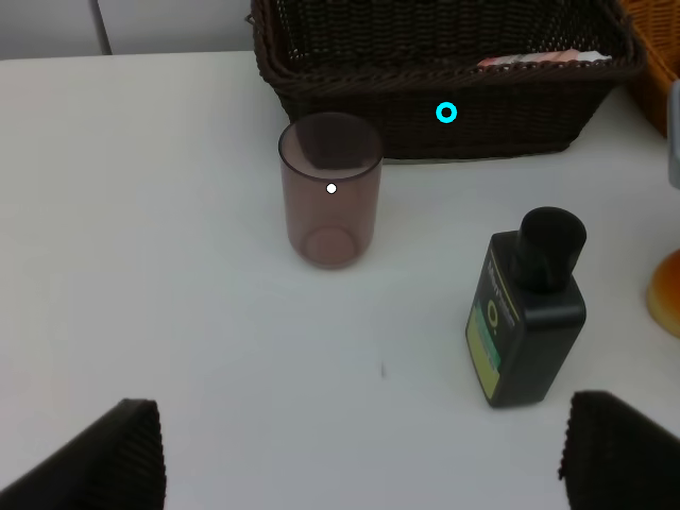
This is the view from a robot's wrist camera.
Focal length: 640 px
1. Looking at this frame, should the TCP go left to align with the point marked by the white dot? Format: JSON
{"result": true}
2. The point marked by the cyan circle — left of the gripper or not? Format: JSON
{"result": false}
